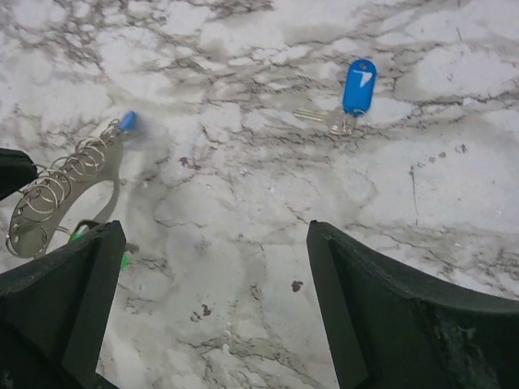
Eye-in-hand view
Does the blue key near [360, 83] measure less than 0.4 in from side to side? No.
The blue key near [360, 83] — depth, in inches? Around 11.4 in.
